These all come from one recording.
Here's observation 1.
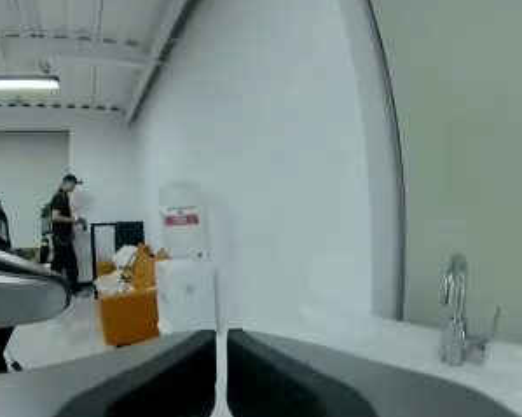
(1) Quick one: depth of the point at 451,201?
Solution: 0.69 m
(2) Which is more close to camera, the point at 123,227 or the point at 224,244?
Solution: the point at 224,244
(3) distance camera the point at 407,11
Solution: 0.72 m
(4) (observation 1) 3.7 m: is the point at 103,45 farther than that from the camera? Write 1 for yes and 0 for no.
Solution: 0
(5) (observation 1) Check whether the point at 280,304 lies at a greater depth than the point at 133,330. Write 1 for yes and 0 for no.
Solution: 0
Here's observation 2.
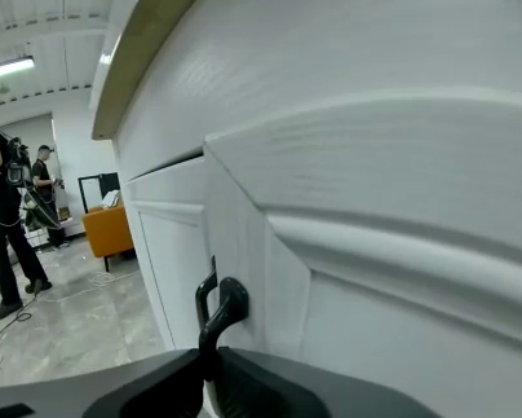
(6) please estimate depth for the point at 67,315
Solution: 0.71 m
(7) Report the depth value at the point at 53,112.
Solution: 2.33 m
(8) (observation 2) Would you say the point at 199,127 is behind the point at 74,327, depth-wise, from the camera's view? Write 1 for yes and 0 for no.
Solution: 0
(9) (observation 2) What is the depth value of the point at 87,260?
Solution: 1.60 m
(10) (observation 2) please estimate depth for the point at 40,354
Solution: 0.38 m
